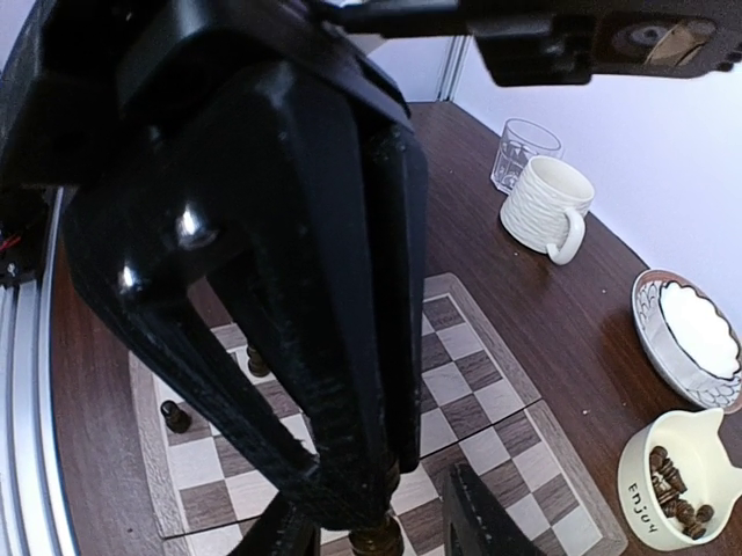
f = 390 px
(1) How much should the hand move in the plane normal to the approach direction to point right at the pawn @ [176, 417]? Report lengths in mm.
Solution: left 125, then down 77
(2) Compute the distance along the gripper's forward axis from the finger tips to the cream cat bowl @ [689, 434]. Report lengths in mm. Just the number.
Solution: 127
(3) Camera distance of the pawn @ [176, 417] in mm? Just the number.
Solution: 209
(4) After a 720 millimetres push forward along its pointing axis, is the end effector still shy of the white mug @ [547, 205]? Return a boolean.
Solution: False
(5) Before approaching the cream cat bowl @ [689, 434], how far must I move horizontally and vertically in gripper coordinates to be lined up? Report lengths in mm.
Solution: right 299, then down 164
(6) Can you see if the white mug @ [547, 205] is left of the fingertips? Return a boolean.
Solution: False
